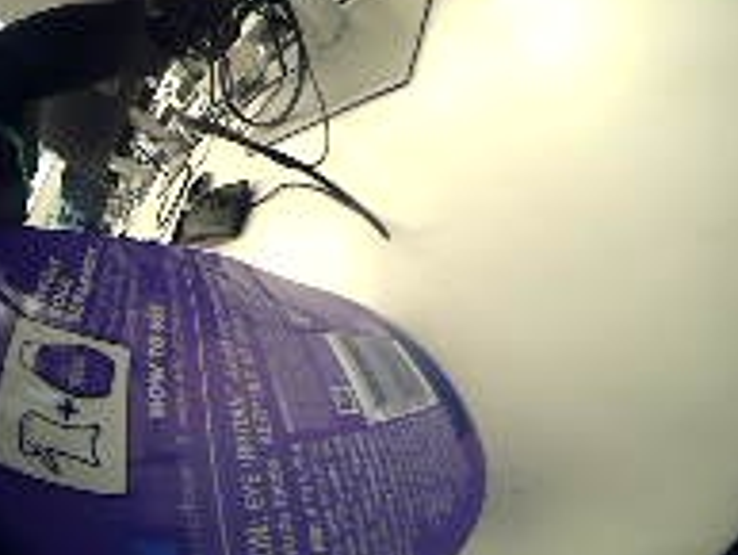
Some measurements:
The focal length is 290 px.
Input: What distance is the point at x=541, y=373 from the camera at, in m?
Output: about 0.095 m
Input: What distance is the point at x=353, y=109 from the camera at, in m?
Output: about 0.196 m
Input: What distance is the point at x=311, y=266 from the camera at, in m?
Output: about 0.181 m
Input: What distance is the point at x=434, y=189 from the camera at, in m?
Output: about 0.140 m
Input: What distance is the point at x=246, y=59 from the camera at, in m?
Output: about 0.358 m
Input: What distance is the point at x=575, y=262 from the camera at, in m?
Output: about 0.095 m
